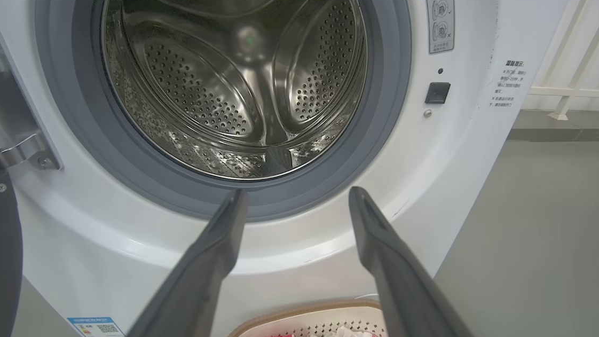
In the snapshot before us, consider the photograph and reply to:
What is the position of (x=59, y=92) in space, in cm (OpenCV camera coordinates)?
(-22.8, -7.2, 23.4)

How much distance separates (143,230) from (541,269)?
905mm

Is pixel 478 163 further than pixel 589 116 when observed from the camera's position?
No

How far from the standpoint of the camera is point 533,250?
0.719 meters

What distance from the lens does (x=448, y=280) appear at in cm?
63.0

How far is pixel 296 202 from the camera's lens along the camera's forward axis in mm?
340

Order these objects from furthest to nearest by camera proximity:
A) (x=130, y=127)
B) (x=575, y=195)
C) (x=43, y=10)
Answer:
(x=575, y=195), (x=130, y=127), (x=43, y=10)

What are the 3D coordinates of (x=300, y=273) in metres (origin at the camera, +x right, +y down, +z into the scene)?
(0.002, 0.155, 0.397)

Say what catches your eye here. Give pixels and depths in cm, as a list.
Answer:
- steel hinge (4,101): 21.8 cm

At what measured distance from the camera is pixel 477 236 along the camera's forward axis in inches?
29.84

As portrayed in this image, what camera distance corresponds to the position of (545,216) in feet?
2.731

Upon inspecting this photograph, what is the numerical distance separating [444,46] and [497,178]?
986mm

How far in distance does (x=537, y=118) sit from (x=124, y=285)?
172.4 centimetres

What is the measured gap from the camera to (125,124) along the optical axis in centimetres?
30.0

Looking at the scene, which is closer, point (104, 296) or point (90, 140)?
point (90, 140)

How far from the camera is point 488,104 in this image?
0.267 meters

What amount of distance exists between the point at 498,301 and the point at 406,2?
2.239 ft

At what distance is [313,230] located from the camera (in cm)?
37.7
